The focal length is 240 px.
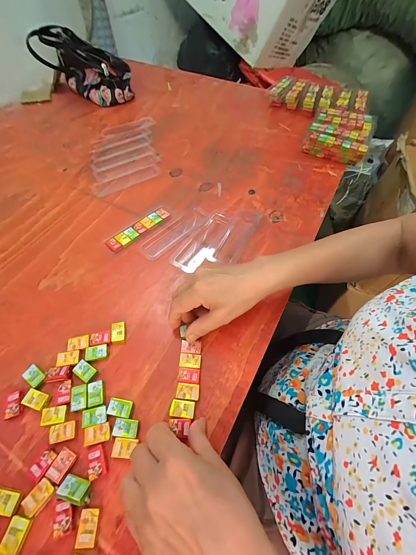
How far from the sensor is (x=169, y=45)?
1.004 metres

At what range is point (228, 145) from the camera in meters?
0.549

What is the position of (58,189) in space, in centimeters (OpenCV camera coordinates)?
(-29.1, -17.1, 47.2)

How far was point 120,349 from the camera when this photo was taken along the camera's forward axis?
30.8 centimetres

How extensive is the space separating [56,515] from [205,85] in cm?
96.9

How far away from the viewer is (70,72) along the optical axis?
2.108ft

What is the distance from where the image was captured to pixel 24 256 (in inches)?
15.18

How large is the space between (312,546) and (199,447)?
0.548 ft

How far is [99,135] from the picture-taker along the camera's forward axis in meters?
0.575

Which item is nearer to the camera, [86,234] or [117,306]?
[117,306]

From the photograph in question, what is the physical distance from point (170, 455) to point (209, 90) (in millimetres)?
881

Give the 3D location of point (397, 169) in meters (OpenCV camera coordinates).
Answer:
(0.524, -0.299, 0.669)

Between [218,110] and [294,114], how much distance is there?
0.203m

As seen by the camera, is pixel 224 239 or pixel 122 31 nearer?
pixel 224 239

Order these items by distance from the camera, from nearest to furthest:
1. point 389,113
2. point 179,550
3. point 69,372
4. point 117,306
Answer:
point 179,550 → point 69,372 → point 117,306 → point 389,113

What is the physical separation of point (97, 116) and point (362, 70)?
1174 millimetres

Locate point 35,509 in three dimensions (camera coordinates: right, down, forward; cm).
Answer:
(-15.9, 21.3, 22.3)

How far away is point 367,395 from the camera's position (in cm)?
19.8

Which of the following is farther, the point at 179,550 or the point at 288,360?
the point at 288,360

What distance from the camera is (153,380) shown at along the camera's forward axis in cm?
29.0

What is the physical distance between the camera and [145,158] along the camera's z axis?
1.713 feet

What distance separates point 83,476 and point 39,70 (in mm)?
973

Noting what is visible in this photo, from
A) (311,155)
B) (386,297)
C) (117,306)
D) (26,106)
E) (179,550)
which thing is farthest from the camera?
(26,106)
